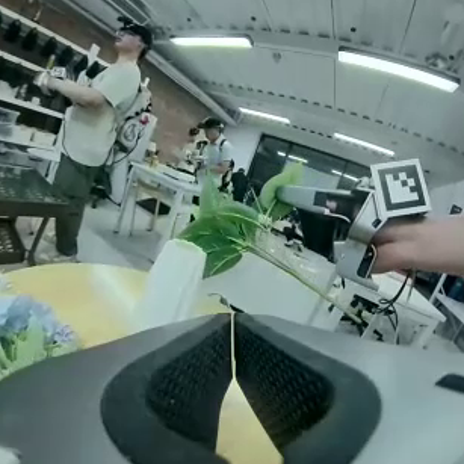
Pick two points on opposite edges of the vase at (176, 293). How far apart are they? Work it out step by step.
Physical size ≈ 5.9 cm
Edges: (146, 281), (195, 301)
Apparent size = √((195 − 146)² + (301 − 281)²) = 53 px
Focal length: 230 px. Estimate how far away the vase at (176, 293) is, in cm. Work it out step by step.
Distance from the camera = focal length × physical size ÷ apparent size = 230 × 5.9 ÷ 53 = 25.6 cm
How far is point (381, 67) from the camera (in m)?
1.686
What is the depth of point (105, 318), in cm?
35.1
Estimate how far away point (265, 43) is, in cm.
238.5
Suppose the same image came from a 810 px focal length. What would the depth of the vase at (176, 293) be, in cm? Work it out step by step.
Distance from the camera = focal length × physical size ÷ apparent size = 810 × 5.9 ÷ 53 = 90.2 cm
